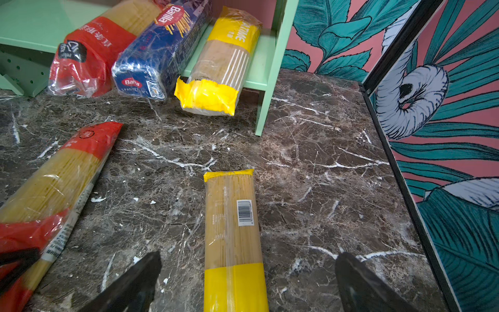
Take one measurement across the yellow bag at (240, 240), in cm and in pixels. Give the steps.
True size ≈ 7.9 cm
Opposite edges: (205, 240), (260, 240)
Apparent size = 260 − 205 = 55 px
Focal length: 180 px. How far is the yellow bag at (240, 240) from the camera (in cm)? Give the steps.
Distance from the camera = focal length × true size / apparent size = 180 × 7.9 / 55 = 25.9 cm
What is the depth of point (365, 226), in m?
0.31
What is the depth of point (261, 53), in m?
0.33
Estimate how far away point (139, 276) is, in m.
0.08
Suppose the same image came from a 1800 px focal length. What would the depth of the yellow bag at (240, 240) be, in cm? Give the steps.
Distance from the camera = focal length × true size / apparent size = 1800 × 7.9 / 55 = 258.5 cm
